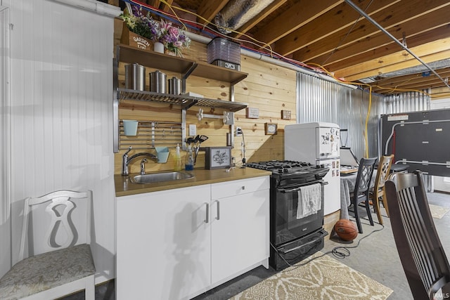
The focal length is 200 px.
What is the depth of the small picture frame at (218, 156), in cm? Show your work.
Edges: (204, 157), (231, 157)
Actual span ≈ 30.7 cm
Apparent span = 231 - 204 = 27 px
Depth = focal length · actual span / apparent span = 200 · 30.7 / 27 = 227.4 cm
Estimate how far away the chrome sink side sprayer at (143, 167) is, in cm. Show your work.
Edges: (143, 158), (142, 175)
Actual span ≈ 16.1 cm
Apparent span = √((143 - 142)² + (175 - 158)²) = 17 px
Depth = focal length · actual span / apparent span = 200 · 16.1 / 17 = 189.4 cm
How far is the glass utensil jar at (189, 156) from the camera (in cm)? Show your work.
Edges: (190, 144), (188, 170)
Actual span ≈ 28.2 cm
Apparent span = √((190 - 188)² + (170 - 144)²) = 26 px
Depth = focal length · actual span / apparent span = 200 · 28.2 / 26 = 216.9 cm
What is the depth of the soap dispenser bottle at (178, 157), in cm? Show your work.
Edges: (178, 144), (177, 170)
Actual span ≈ 28.6 cm
Apparent span = √((178 - 177)² + (170 - 144)²) = 26 px
Depth = focal length · actual span / apparent span = 200 · 28.6 / 26 = 220.0 cm
